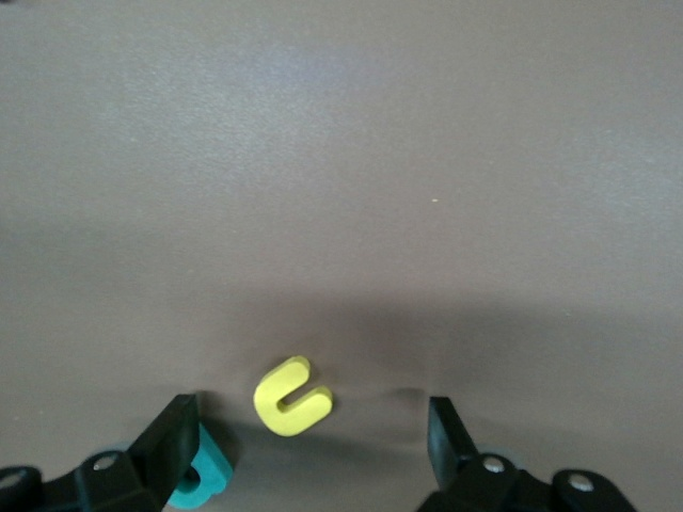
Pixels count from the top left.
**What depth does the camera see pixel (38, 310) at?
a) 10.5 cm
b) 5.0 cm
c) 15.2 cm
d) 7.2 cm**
c) 15.2 cm

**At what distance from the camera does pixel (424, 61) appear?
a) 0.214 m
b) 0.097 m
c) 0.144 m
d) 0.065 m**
c) 0.144 m

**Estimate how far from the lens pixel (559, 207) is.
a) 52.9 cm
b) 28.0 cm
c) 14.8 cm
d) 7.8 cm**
c) 14.8 cm

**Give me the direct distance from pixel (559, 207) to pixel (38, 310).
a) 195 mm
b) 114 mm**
a) 195 mm

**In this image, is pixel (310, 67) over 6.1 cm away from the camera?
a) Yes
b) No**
a) Yes

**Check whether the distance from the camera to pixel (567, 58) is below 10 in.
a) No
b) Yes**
b) Yes

